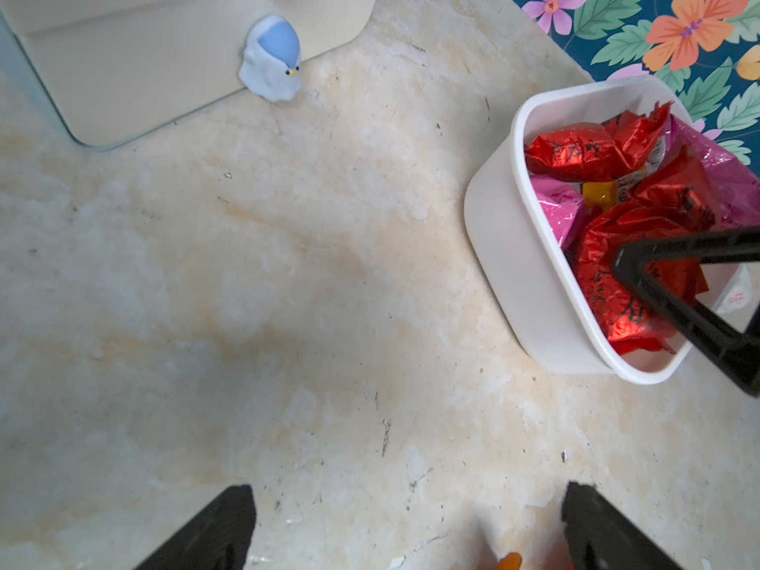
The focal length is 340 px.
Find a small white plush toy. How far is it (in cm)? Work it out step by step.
Pixel: (273, 54)
Endpoints: (243, 58), (300, 58)
Size in the image = 300 - 243 = 57 px
Real size ≈ 2.4 cm
Distance = focal length × real size / size in the image = 340 × 2.4 / 57 = 14.3 cm
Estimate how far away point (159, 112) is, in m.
0.15
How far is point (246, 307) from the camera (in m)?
0.16
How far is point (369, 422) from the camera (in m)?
0.17
